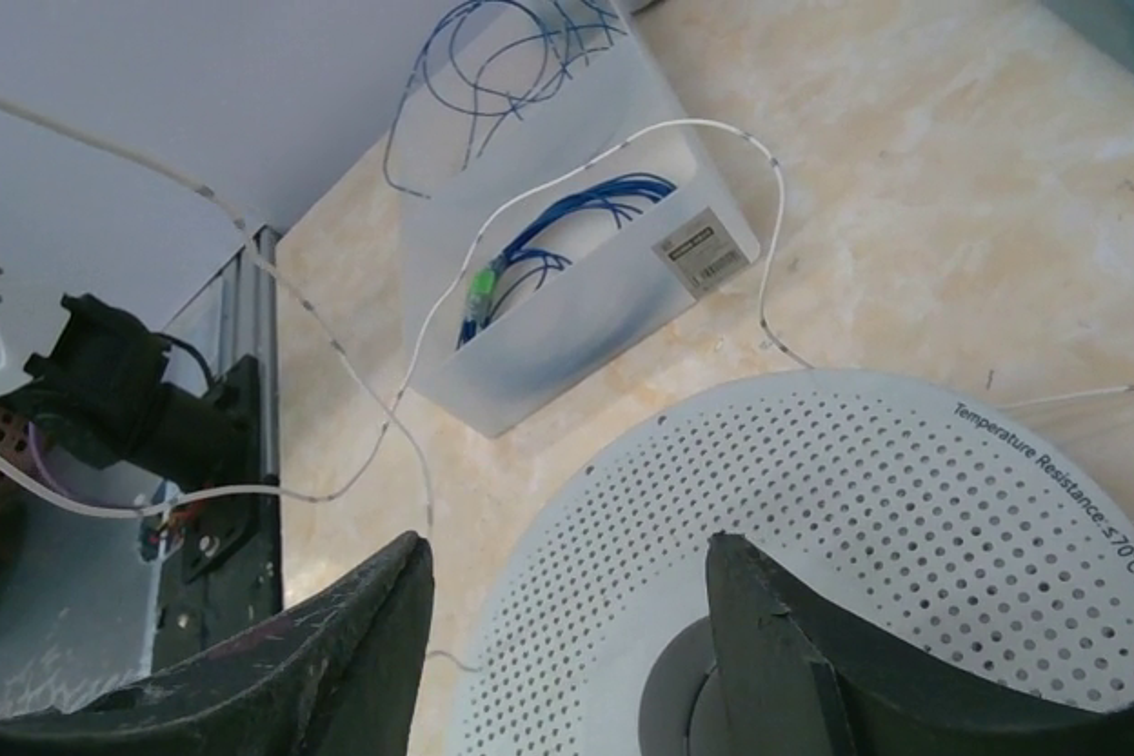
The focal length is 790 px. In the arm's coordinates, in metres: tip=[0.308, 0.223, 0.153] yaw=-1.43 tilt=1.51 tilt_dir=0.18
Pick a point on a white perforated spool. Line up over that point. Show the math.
White perforated spool: at (924, 509)
Where the gripper would land: (830, 728)
Error right in the image: about 0.053 m
Error up in the image: about 0.027 m
Image right, in the arm's axes = (cos(yaw), sin(yaw)) = (cos(-1.43), sin(-1.43)) = (0.140, -0.990)
Image up, in the arm's axes = (-sin(yaw), cos(yaw)) = (0.990, 0.140)
Move = error right * image right + error up * image up = 0.053 * (0.140, -0.990) + 0.027 * (0.990, 0.140) = (0.034, -0.049) m
Goal = tip + move = (0.308, 0.223) + (0.034, -0.049) = (0.342, 0.174) m
Distance to move = sqrt(0.034^2 + (-0.049)^2) = 0.060 m
Already lined up (within 0.02 m)? 0.060 >= 0.02, so no
